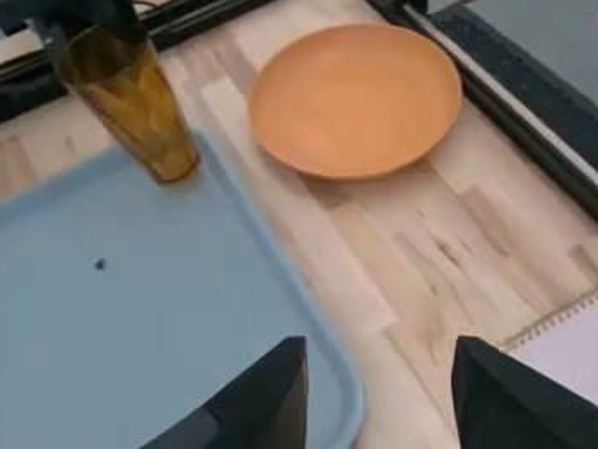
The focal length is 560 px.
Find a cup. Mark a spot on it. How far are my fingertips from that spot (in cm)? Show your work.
Where the fingertips would meet: pixel (377, 363), depth ≈ 10.9 cm
Cup: pixel (106, 65), depth ≈ 54.4 cm
Ahead = object depth − fingertip depth = 54.4 − 10.9 = 43.5 cm
Right of the fingertips ≈ -22.5 cm
Down from the fingertips ≈ -21.9 cm
Distance = √(ahead² + right² + down²) = √(43.5² + (-22.5)² + (-21.9)²) = 53.6 cm
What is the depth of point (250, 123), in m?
0.65
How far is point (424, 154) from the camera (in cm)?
60.3
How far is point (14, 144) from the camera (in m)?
0.72
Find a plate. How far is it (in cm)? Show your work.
Position in the image: (357, 91)
Opposite edges: (250, 114), (461, 88)
Span in the image = √((461 − 250)² + (114 − 88)²) = 213 px
Real span ≈ 24.9 cm
Depth = focal length × real span / span in the image = 560 × 24.9 / 213 = 65.5 cm
